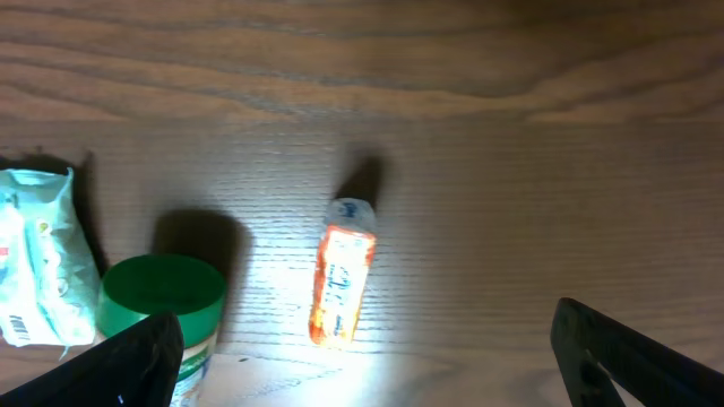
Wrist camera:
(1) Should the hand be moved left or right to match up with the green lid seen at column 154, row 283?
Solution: left
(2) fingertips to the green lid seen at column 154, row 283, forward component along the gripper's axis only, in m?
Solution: 0.098
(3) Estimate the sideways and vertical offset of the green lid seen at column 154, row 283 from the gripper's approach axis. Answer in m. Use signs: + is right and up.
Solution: -0.117, -0.058
